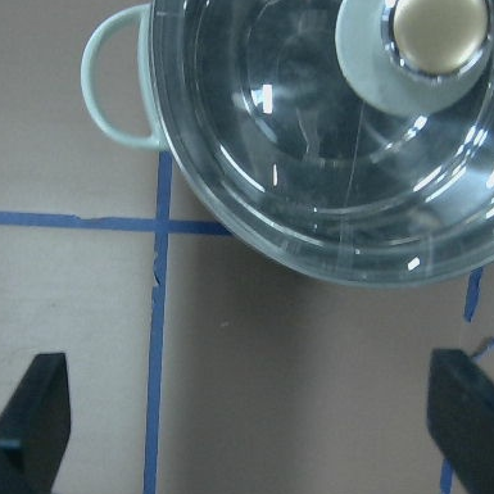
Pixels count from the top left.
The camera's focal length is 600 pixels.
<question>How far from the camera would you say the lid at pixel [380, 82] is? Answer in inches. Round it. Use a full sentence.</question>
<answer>The depth of the lid at pixel [380, 82] is 10 in.</answer>
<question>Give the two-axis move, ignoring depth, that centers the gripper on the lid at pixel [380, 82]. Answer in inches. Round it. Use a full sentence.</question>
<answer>Depth aside, aligning with the lid at pixel [380, 82] needs a move of 2 in to the right and 3 in up.</answer>
